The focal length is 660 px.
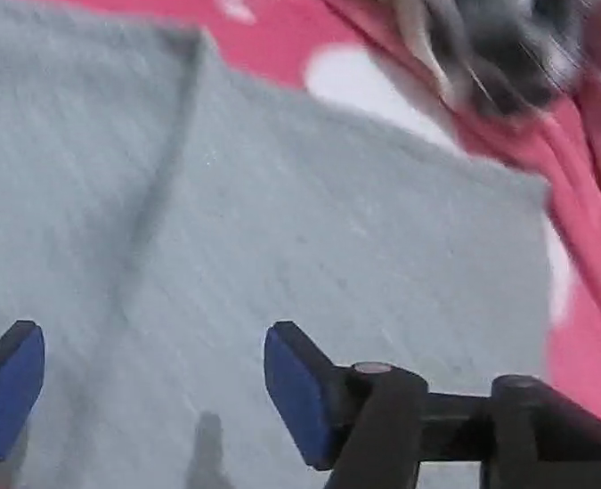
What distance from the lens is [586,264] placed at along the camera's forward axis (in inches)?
15.08

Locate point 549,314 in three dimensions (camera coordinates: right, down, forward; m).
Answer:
(0.141, 0.040, 0.353)

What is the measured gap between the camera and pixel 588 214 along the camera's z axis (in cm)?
40.1

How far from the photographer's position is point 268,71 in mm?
335

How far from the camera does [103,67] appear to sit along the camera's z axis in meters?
0.26

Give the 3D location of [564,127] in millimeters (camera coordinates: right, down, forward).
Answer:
(179, -73, 414)

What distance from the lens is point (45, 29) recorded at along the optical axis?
0.827 feet

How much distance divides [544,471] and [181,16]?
1.005 ft

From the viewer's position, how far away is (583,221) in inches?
15.35

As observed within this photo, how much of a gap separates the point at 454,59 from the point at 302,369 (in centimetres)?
24.9

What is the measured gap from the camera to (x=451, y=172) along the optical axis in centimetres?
34.0

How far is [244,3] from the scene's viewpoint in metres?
0.35

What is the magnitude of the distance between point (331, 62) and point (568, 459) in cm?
30.0

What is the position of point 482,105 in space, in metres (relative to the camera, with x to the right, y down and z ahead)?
(0.096, -0.069, 0.331)

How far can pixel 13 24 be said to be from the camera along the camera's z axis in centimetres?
24.7
